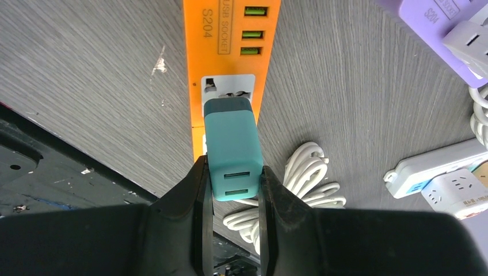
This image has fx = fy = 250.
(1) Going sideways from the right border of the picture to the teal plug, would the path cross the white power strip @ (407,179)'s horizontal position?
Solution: yes
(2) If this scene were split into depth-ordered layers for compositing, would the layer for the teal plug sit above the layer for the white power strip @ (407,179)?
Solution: yes
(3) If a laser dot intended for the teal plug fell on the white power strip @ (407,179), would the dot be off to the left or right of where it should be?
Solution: right
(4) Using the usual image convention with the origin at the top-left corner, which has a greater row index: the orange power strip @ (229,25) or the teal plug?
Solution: the teal plug
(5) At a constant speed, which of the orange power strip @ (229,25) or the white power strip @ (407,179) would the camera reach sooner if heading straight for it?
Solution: the orange power strip
